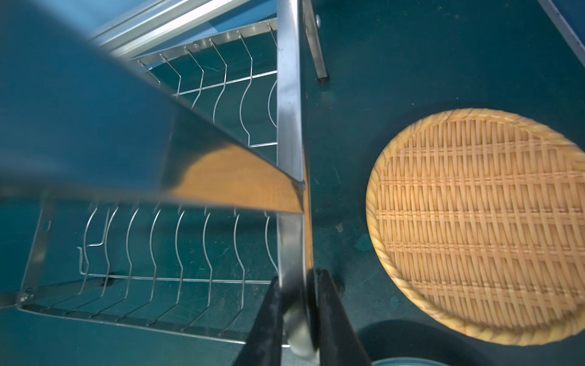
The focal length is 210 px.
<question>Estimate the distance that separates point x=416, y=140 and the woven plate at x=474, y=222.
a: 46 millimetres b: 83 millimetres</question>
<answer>b</answer>
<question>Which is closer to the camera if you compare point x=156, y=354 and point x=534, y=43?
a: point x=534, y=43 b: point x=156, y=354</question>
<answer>a</answer>
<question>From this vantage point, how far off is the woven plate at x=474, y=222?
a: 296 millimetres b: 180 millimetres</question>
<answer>b</answer>
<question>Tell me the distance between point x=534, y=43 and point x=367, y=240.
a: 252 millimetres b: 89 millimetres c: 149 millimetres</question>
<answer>a</answer>
